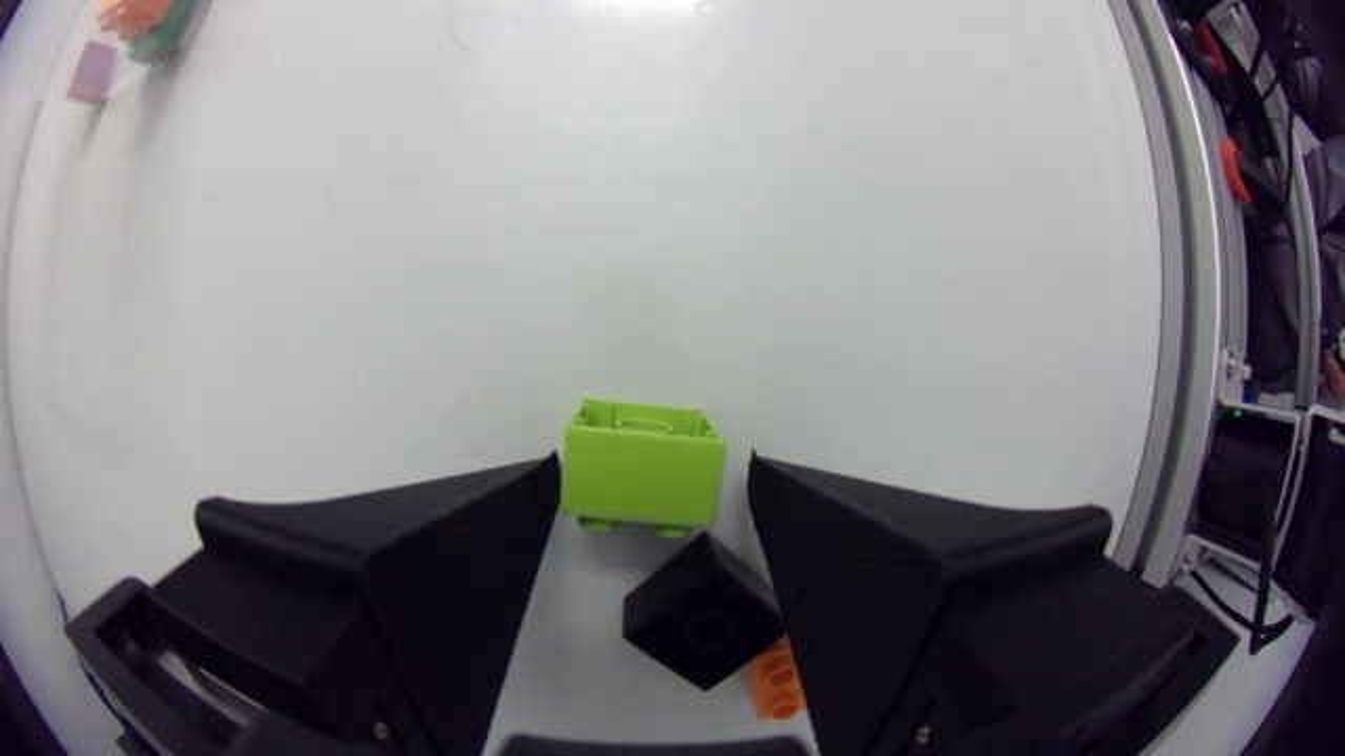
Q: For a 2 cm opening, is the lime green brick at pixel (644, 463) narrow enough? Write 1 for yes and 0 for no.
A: 0
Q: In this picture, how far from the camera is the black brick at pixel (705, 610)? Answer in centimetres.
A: 10.2
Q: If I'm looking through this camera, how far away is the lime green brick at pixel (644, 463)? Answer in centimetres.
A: 9.2
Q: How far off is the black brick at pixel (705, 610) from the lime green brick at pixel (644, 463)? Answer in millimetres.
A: 44
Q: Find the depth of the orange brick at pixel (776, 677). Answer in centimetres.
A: 11.0
